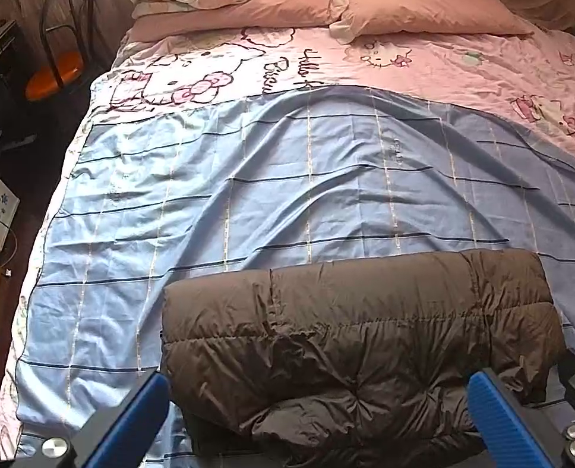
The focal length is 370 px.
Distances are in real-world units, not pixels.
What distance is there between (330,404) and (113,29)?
1.75 metres

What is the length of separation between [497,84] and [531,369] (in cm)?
83.2

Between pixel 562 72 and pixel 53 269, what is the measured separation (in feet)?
5.43

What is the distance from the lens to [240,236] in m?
0.72

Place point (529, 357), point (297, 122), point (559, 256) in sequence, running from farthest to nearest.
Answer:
point (297, 122) → point (559, 256) → point (529, 357)

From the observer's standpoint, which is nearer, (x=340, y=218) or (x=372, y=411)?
(x=372, y=411)

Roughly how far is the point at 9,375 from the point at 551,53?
1958 millimetres

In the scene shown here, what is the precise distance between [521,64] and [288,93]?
78.1 centimetres

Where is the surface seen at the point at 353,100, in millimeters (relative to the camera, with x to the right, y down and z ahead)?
(160, -339, 868)

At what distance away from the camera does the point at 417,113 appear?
32.02 inches

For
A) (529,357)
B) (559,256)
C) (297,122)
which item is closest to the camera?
(529,357)

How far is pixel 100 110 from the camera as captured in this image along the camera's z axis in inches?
39.67

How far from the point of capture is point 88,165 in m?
0.90

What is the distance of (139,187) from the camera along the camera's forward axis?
2.715ft

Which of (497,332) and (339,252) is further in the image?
(339,252)

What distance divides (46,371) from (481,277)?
88.0 cm

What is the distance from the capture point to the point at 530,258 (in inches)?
19.68

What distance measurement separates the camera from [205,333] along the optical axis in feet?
1.62

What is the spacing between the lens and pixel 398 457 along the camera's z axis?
39.7 centimetres

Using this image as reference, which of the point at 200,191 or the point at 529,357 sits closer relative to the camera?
the point at 529,357

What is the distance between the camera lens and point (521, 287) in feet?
1.54

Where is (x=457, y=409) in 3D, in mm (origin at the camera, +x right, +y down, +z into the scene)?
(223, 228, 406)

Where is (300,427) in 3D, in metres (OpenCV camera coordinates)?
(0.014, 0.249, 0.427)
